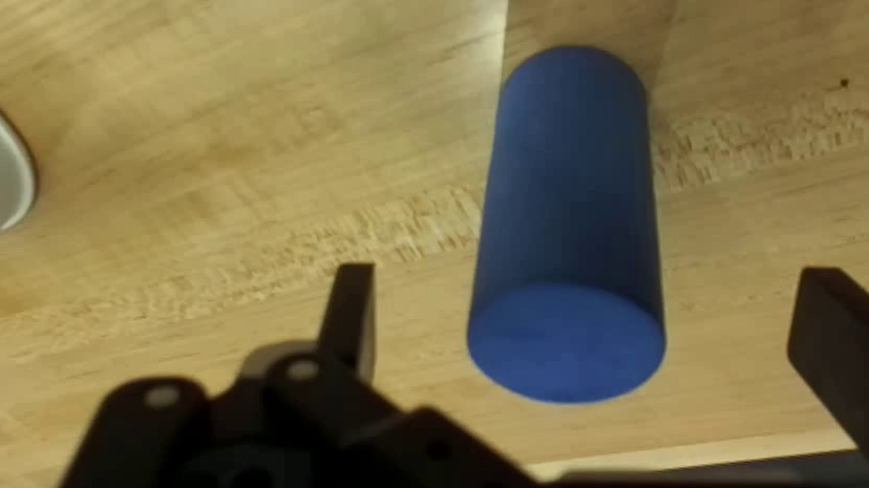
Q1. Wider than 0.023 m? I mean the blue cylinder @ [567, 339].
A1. Yes

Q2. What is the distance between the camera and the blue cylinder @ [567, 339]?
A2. 5.4 in

